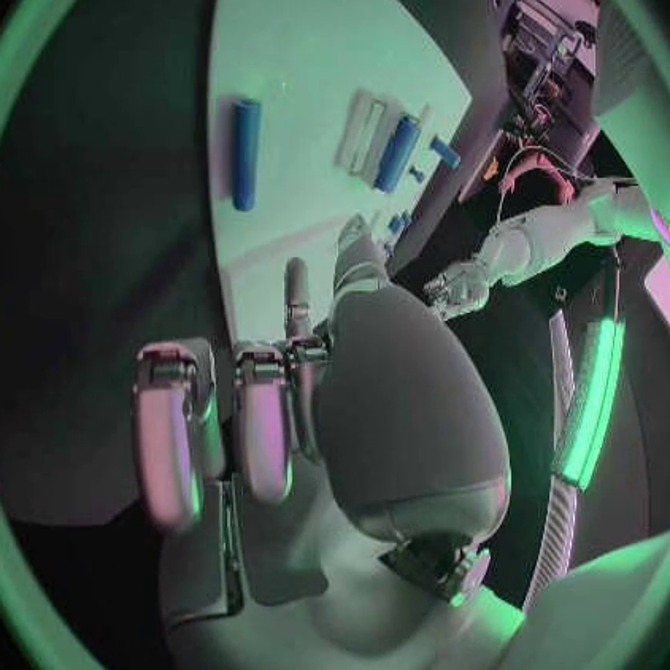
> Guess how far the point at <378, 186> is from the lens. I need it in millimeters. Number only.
185
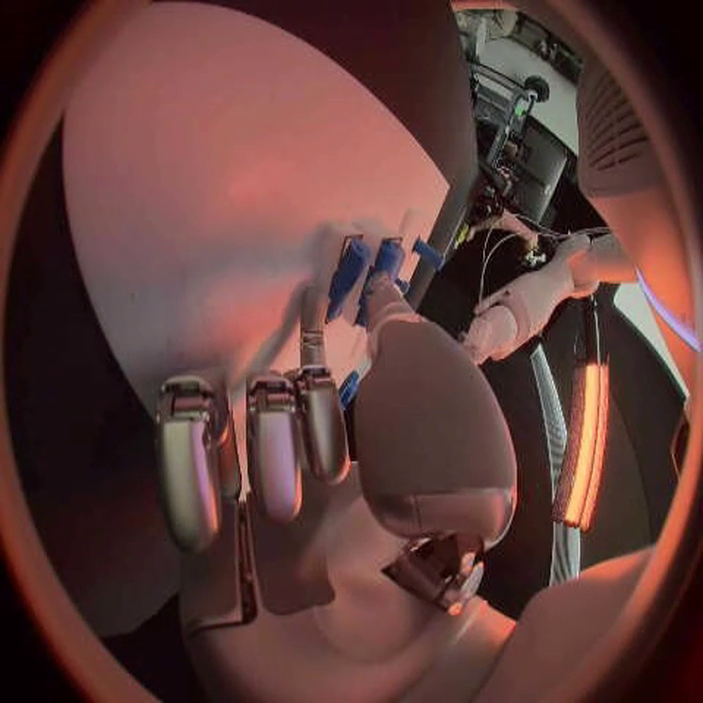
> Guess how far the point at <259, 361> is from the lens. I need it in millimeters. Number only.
118
